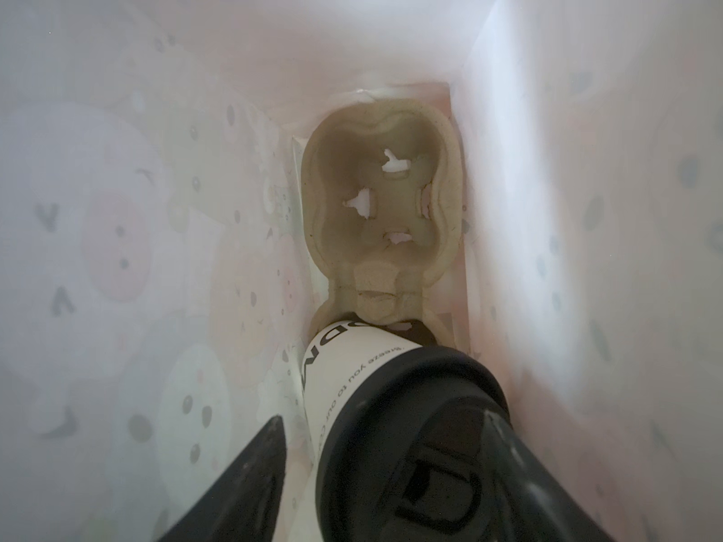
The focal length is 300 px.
Question: Compared with point (475, 423), is point (496, 478) farther from the camera?
Answer: No

Question: How far does point (228, 456) lie from the point of view of this shot?
Answer: Approx. 16.4cm

Question: What's the z-distance of point (204, 497) from the camera?
Answer: Approx. 6.8cm

Question: How much is the distance from point (204, 497) to point (255, 489)?
Answer: Approx. 1.3cm

Question: What's the distance from my viewpoint to point (490, 483)?
Answer: Approx. 8.7cm

Question: Please give distance of point (475, 423) from point (496, 478).
Answer: Approx. 2.7cm

